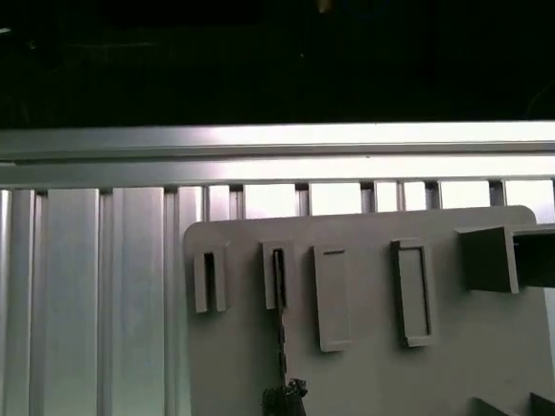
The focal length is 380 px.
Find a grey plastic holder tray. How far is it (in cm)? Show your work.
Position in the image: (407, 347)
Endpoints: (189, 333), (547, 333)
Size in the image = 547 - 189 = 358 px
Actual size ≈ 20.8 cm
Depth = focal length * actual size / size in the image = 380 * 20.8 / 358 = 22.1 cm
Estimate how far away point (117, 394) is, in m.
0.218
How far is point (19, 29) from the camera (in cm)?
101.4
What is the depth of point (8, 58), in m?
1.012
